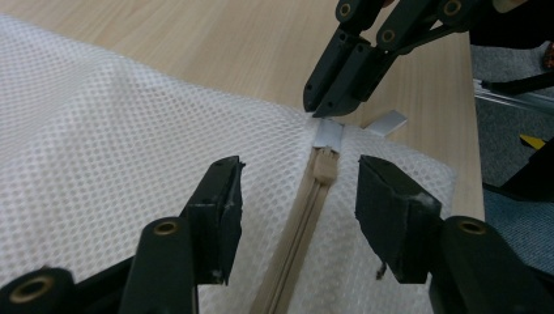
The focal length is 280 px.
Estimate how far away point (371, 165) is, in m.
0.09
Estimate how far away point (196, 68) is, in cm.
19.2
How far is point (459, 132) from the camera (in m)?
0.18
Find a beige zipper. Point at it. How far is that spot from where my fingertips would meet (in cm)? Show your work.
Where the fingertips would meet: at (301, 176), depth ≈ 11.4 cm
Beige zipper: at (276, 291), depth ≈ 12.6 cm
Ahead = object depth - fingertip depth = 12.6 - 11.4 = 1.2 cm
Right of the fingertips ≈ -1.0 cm
Down from the fingertips ≈ 5.2 cm
Distance = √(ahead² + right² + down²) = √(1.2² + (-1.0)² + 5.2²) = 5.4 cm
